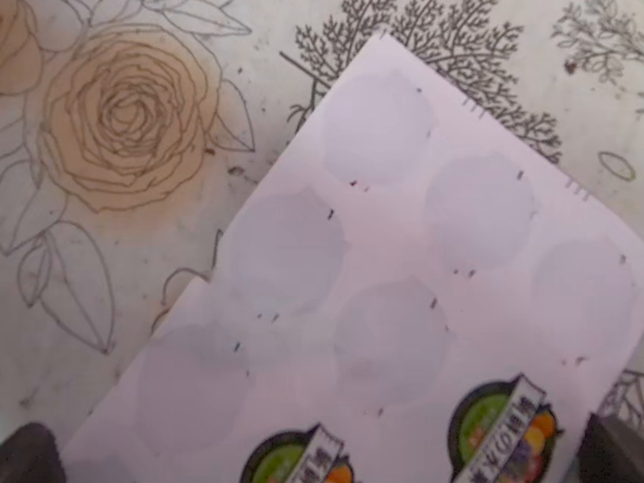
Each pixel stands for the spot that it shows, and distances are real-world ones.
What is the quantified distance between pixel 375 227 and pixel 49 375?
0.069m

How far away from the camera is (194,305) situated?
0.108 m

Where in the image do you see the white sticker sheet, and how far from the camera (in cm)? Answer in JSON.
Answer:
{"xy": [390, 263], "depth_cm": 10.9}

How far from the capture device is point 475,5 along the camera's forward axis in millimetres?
113

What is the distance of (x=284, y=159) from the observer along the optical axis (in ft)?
0.362

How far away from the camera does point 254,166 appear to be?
0.361 ft

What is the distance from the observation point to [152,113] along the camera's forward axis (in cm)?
11.1

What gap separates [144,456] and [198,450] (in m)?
0.010

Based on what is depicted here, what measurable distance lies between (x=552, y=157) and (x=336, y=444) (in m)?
0.069

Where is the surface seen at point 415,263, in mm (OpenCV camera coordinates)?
(19, 3, 109)

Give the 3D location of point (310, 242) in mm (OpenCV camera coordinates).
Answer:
(-2, 0, 109)

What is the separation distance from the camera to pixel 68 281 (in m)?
0.109

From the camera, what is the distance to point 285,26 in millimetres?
112

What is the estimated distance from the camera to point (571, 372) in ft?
0.354

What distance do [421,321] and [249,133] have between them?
0.163 ft
